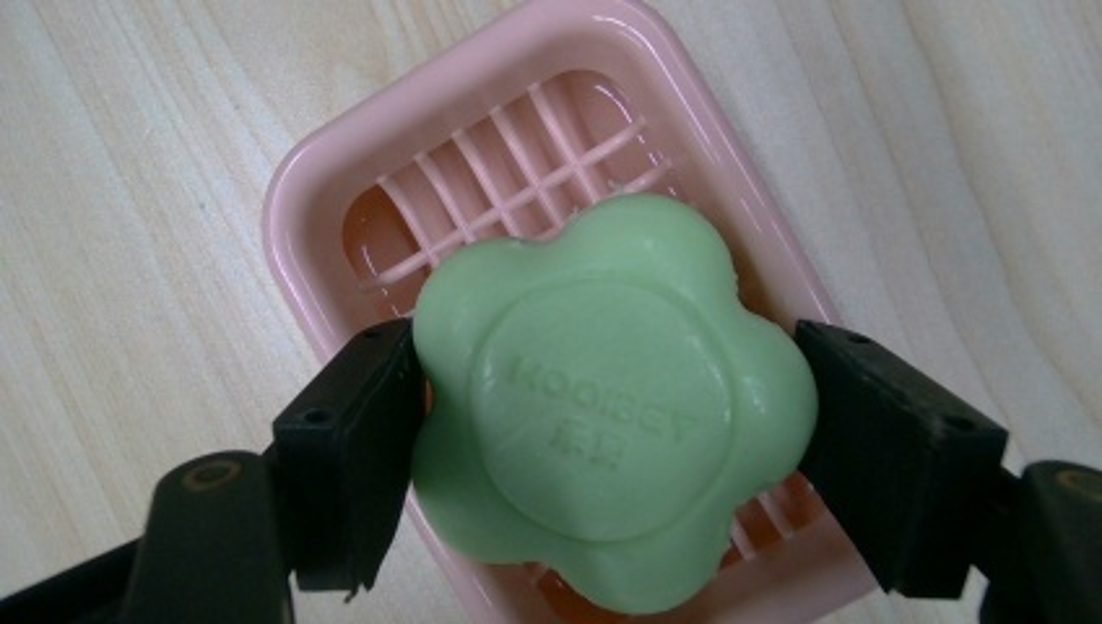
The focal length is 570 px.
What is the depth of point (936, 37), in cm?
12.4
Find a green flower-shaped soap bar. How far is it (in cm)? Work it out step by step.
Pixel: (622, 417)
Edges: (482, 245), (710, 576)
Size in the image = √((710 − 482)² + (576 − 245)²) = 402 px
True size ≈ 5.0 cm
Distance = focal length × true size / size in the image = 570 × 5.0 / 402 = 7.1 cm
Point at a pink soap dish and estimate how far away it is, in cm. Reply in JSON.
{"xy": [560, 113], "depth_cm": 11.6}
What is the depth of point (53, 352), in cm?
14.3
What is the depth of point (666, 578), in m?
0.068
